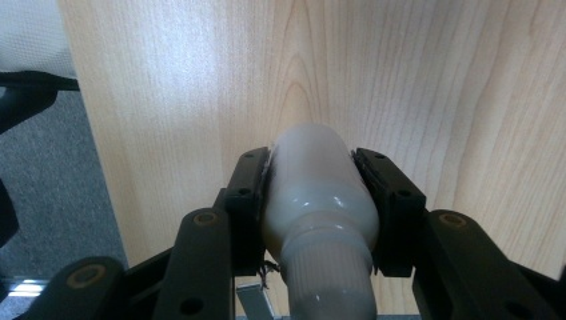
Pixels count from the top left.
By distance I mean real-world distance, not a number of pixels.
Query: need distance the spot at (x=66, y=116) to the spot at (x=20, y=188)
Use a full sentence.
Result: The real-world distance between the spot at (x=66, y=116) and the spot at (x=20, y=188) is approximately 11.9 inches.
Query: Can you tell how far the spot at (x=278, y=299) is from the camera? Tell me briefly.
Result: The spot at (x=278, y=299) sits 9.6 inches from the camera.
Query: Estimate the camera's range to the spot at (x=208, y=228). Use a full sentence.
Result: Measured from the camera, the spot at (x=208, y=228) is 2.7 inches away.
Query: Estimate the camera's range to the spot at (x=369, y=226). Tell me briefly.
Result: The depth of the spot at (x=369, y=226) is 2.9 inches.
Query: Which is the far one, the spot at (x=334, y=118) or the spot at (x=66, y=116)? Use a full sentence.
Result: When the spot at (x=334, y=118) and the spot at (x=66, y=116) are compared by camera distance, the farther is the spot at (x=66, y=116).
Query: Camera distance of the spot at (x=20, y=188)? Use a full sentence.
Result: The distance between the lens and the spot at (x=20, y=188) is 33.7 inches.
